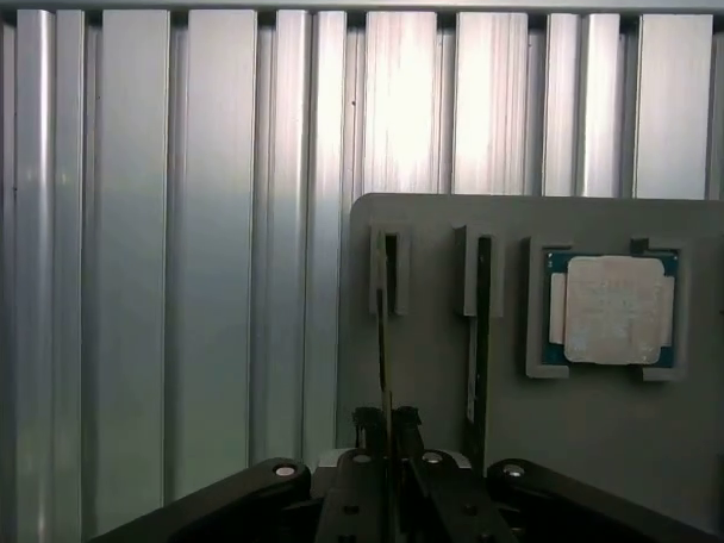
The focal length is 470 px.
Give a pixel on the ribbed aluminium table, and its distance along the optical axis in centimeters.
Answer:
[154,280], 21.0 centimeters

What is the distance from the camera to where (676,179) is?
20.4 cm

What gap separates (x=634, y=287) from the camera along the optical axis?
18.6cm

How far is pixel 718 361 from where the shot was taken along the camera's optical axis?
199 mm

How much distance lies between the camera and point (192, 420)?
0.210m

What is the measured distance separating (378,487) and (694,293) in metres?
0.177

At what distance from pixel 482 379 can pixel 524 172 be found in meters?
0.092

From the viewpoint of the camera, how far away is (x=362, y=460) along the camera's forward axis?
10.7cm

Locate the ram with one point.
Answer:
(382, 339)

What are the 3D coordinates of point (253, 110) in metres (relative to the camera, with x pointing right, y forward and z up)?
(-0.049, 0.208, 0.072)

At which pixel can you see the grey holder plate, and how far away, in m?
(582, 445), 0.201 m

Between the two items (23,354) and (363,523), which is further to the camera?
(23,354)

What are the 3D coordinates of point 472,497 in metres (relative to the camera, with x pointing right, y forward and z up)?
(0.021, 0.088, -0.043)

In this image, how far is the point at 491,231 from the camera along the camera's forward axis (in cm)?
18.2

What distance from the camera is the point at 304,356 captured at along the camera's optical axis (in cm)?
20.9

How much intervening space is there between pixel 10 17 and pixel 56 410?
18.4cm

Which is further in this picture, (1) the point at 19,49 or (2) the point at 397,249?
(1) the point at 19,49

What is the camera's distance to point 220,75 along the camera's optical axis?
20.9 centimetres

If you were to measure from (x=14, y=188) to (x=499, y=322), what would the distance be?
0.228m

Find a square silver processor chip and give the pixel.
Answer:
(613, 311)

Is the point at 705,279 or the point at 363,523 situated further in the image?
the point at 705,279
